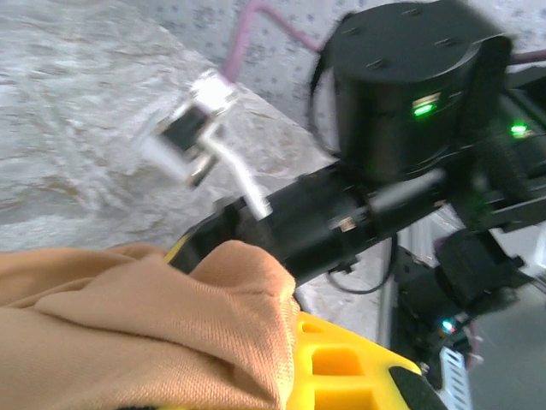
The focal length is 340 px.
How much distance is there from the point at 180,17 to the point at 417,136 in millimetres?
652

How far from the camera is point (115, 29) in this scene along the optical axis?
0.508 m

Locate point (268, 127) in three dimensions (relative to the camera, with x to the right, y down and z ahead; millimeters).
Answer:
(-7, -126, 552)

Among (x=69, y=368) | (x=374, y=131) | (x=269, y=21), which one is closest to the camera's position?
(x=69, y=368)

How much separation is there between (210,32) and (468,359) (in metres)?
0.686

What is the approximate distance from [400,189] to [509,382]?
0.443m

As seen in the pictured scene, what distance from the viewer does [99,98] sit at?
395mm

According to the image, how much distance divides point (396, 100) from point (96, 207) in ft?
0.910

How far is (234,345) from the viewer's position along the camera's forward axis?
6.3cm

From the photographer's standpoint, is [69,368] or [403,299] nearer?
[69,368]

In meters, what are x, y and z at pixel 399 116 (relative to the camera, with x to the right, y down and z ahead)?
(0.049, -0.034, 0.128)

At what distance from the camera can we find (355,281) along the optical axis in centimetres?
42.0

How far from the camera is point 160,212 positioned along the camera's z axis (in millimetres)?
337

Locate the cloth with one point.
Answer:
(153,325)

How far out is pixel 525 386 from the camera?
1.500 ft

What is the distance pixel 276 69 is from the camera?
2.107 ft

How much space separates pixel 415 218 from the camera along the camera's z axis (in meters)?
0.190

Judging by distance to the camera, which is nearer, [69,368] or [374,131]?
[69,368]
